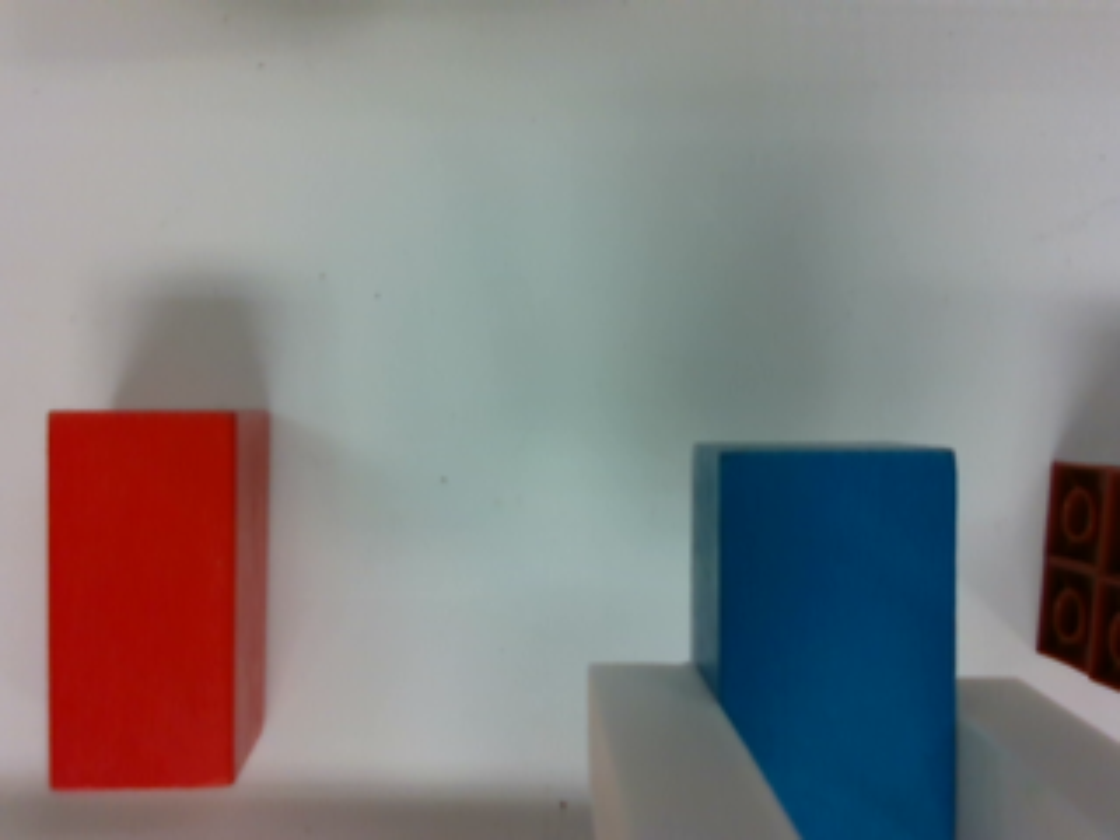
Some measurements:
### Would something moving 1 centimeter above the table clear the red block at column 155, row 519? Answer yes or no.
no

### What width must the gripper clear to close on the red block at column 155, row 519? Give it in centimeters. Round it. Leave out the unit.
3

